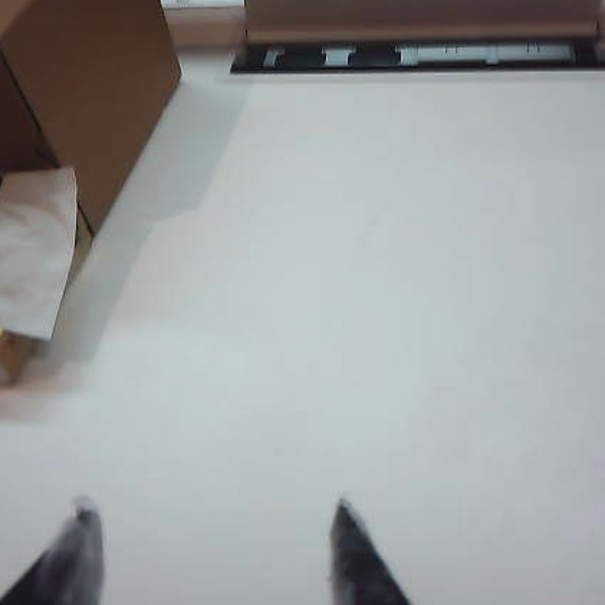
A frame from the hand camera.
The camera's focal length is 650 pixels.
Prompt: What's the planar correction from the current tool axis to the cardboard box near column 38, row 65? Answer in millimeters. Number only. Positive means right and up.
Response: (-166, -41)

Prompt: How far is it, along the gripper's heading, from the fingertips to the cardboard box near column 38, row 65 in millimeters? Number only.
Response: 388

